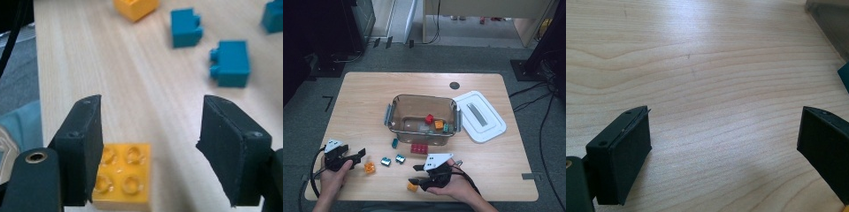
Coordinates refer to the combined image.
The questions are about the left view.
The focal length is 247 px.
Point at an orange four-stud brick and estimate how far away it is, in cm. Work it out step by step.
Location: (122, 177)
Edge pixels: (121, 143), (121, 210)
Apparent span = 210 - 143 = 67 px
Actual span ≈ 3.4 cm
Distance = focal length · actual span / apparent span = 247 · 3.4 / 67 = 12.5 cm
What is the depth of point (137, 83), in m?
0.187
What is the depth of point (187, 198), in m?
0.132
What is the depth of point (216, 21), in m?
0.211
